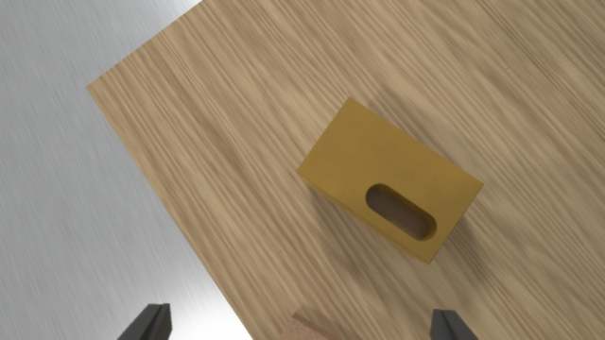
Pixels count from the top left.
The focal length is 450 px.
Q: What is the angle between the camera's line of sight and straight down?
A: 10 deg
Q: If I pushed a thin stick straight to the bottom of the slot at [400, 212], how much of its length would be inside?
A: 0.022 meters
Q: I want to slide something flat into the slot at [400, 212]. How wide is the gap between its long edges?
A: 0.015 meters
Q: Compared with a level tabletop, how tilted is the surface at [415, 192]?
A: 0 deg
